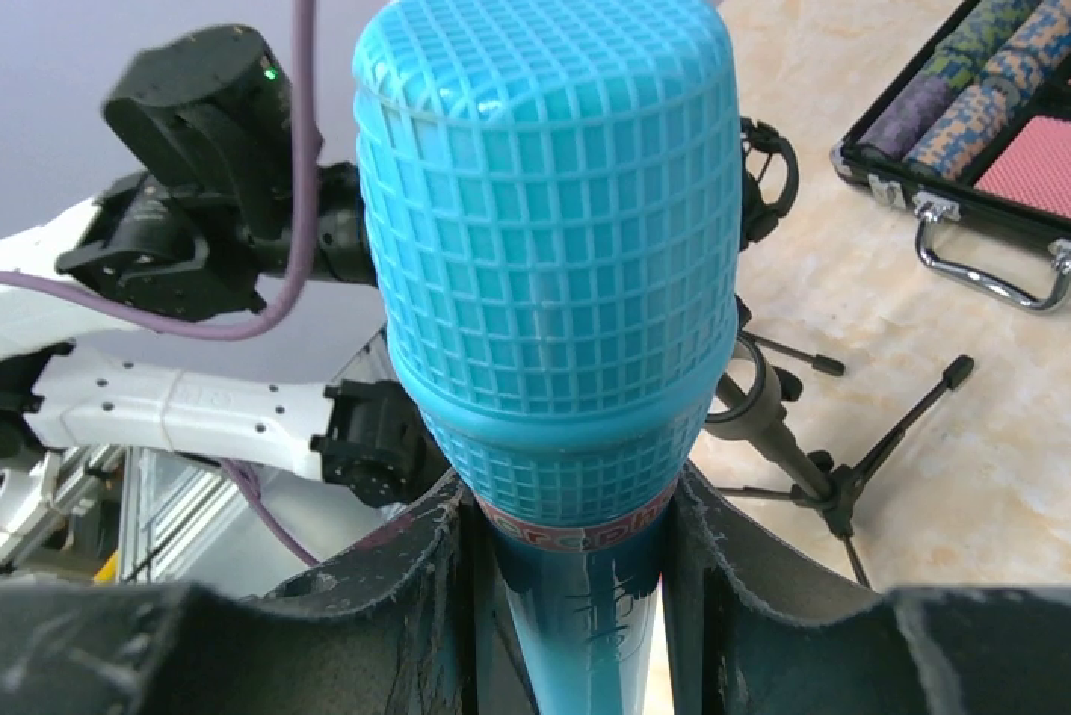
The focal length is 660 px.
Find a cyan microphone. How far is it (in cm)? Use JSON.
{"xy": [550, 159], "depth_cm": 6.0}
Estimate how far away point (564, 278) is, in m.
0.067
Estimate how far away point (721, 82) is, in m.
0.066
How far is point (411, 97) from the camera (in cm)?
6.0
